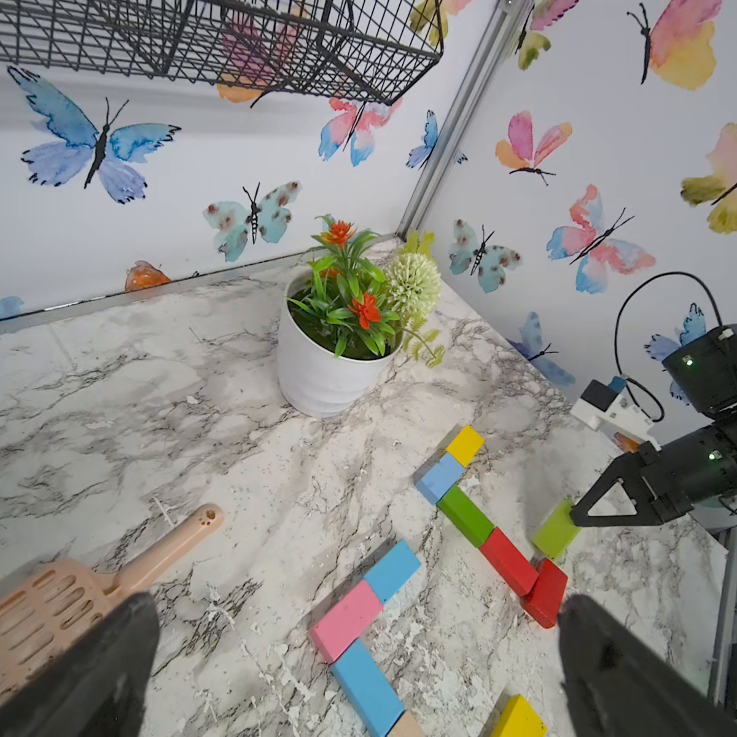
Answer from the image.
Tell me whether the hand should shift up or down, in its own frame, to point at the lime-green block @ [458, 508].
Move down.
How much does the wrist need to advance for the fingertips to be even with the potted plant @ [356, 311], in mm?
About 289 millimeters along the axis.
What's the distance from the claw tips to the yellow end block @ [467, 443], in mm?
Close to 445 millimeters.
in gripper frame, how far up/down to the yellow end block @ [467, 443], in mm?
It's 217 millimeters down.
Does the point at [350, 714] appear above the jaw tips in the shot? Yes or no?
No.
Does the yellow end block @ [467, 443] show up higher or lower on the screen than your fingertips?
In the frame, the yellow end block @ [467, 443] appears higher than the fingertips.
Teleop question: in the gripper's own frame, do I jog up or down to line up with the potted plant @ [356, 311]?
Move down.
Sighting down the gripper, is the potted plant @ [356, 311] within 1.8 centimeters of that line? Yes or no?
No
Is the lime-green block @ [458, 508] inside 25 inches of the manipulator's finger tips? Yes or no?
Yes
